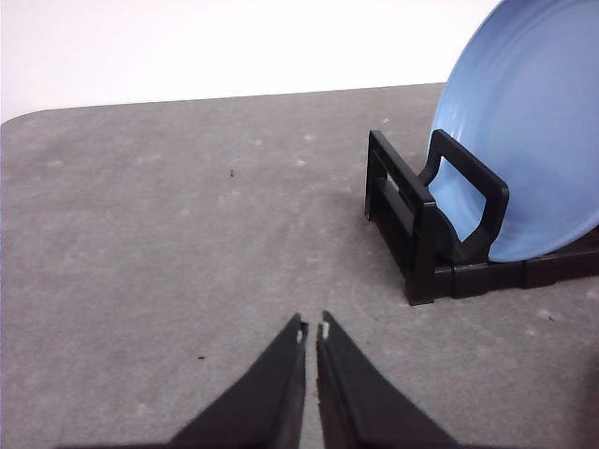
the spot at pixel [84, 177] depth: 46.6 cm
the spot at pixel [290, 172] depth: 46.0 cm
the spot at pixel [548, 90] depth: 29.9 cm
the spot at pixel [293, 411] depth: 8.9 cm
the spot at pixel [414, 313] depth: 28.0 cm
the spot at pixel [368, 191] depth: 36.6 cm
